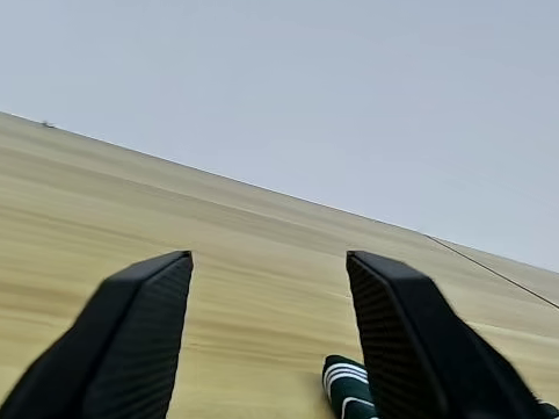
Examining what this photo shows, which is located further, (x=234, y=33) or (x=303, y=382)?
(x=234, y=33)

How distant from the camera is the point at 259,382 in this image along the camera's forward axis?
0.197m

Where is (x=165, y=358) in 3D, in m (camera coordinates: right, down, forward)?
(-0.027, 0.035, 0.081)

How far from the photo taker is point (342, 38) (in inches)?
24.84

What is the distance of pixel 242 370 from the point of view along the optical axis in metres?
0.201

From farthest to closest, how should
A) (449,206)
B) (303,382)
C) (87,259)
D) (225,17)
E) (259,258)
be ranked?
(449,206) > (225,17) > (259,258) > (87,259) > (303,382)

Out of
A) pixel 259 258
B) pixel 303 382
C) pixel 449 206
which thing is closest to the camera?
pixel 303 382

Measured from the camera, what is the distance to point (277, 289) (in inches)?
12.48

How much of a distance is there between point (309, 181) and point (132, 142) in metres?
0.340

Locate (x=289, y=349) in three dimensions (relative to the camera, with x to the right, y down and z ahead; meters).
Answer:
(0.007, 0.096, 0.237)

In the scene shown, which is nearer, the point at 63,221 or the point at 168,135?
the point at 63,221

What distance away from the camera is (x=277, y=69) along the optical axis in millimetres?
636

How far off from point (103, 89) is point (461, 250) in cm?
75.4

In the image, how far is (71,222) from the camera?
309 mm

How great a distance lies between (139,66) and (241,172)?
250 millimetres

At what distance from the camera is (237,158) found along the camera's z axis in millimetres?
682

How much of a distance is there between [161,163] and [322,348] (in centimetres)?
49.3

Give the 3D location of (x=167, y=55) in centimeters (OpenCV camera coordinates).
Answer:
(-19.0, -26.1, 60.8)

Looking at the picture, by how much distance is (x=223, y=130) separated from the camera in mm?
661

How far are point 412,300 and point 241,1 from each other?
0.643 meters

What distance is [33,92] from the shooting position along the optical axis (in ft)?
1.952

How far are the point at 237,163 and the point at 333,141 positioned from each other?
191 millimetres

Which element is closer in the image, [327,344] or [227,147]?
[327,344]
